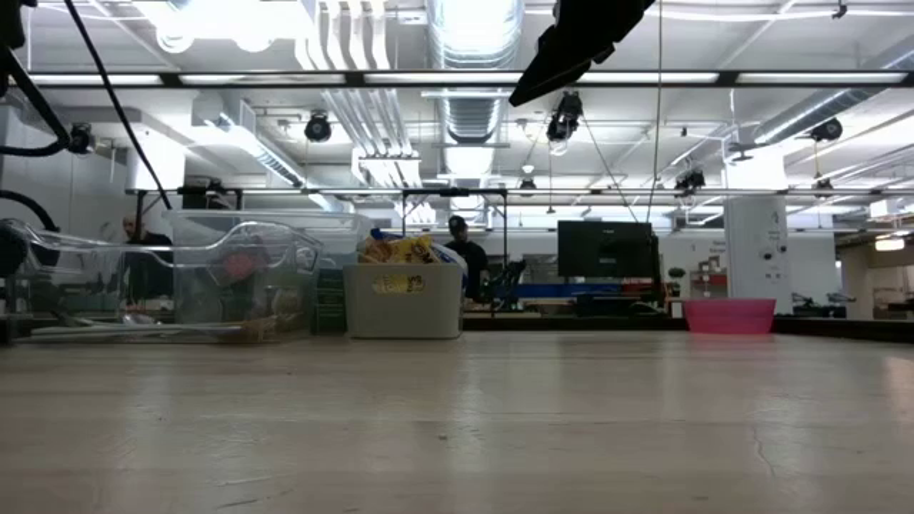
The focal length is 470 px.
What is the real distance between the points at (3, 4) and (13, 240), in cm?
12.7
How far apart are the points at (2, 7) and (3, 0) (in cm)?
0.4
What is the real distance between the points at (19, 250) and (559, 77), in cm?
46.6
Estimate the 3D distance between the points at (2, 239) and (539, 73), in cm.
38.6
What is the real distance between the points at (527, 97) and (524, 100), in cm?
0.4
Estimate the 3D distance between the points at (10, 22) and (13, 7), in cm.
0.8
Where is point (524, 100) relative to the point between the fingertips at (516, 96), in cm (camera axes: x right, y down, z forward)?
1.4, -0.9, 3.8
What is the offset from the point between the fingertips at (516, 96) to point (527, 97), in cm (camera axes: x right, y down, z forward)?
1.7, -1.2, 3.8
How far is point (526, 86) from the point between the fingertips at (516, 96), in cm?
4.3
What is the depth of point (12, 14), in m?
0.233
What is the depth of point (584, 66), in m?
0.500
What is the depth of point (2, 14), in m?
0.230
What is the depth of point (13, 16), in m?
0.233
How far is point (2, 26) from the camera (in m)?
0.230
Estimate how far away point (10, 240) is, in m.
0.269
